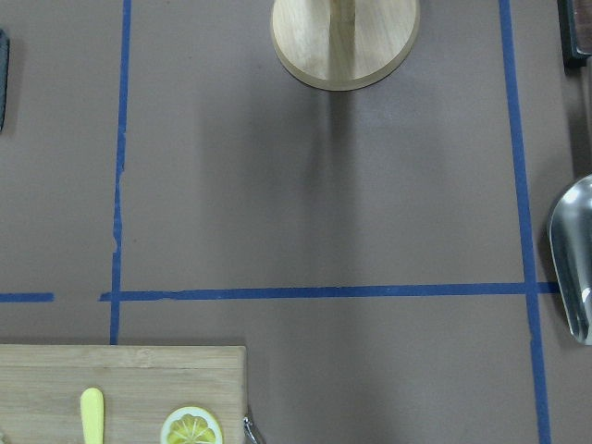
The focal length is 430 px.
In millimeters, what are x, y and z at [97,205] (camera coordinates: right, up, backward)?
(-215, 16, -461)

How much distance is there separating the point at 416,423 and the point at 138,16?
513 millimetres

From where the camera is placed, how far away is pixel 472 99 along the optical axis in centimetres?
41.1

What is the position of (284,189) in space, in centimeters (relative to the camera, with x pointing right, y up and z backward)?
(-1.3, 3.2, -42.9)

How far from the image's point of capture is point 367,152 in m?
0.420

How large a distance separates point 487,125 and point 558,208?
0.338ft

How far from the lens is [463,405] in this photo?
1.236 feet

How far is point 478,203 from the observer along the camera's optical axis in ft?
1.303

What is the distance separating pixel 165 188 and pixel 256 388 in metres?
0.223

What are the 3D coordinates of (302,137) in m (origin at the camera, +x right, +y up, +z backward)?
(0.006, 0.084, -0.433)

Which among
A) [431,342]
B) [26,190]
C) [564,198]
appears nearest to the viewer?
[564,198]

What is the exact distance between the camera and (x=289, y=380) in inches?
15.90

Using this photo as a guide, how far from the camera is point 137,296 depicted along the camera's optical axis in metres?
0.440

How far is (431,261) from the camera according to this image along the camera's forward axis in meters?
0.397

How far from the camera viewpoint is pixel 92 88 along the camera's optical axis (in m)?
0.481

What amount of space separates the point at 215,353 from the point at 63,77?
0.358m

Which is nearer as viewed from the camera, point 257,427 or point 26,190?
point 257,427

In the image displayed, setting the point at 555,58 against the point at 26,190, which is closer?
the point at 555,58

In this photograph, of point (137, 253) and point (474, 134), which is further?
point (137, 253)

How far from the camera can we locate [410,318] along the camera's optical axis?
39.4cm

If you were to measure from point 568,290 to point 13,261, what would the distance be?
21.63 inches

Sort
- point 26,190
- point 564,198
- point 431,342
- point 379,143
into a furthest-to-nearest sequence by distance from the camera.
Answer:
point 26,190
point 379,143
point 431,342
point 564,198

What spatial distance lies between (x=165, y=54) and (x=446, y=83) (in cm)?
30.0
